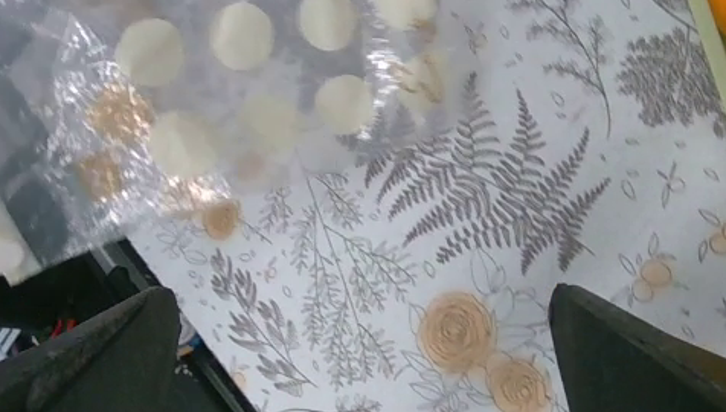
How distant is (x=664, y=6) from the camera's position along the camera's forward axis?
0.323m

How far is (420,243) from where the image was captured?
354 mm

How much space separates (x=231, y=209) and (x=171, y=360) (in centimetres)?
28.4

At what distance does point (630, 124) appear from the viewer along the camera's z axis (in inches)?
12.46

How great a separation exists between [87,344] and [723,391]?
9.3cm

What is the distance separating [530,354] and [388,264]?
0.090 metres

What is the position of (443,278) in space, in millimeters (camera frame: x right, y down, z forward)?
(42, 38, 343)

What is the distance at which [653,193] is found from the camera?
11.96 inches

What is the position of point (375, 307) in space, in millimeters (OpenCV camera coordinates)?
(7, 55, 357)

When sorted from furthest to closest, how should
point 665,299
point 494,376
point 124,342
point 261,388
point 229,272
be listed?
point 229,272
point 261,388
point 494,376
point 665,299
point 124,342

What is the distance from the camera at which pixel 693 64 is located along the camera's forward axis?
30.9 centimetres

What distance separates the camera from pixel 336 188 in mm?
389

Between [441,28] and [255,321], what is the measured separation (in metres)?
0.203

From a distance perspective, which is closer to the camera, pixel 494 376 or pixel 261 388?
pixel 494 376

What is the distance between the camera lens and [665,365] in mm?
94

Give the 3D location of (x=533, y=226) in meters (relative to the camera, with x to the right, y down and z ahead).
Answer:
(0.084, 0.010, 0.327)

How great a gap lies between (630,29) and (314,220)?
0.198 m

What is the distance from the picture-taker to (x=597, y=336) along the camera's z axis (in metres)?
0.119

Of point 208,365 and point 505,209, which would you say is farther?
point 208,365

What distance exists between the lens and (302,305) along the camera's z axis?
1.244 ft

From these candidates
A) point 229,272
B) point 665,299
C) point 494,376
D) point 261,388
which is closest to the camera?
point 665,299

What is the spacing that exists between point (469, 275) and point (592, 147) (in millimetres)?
88
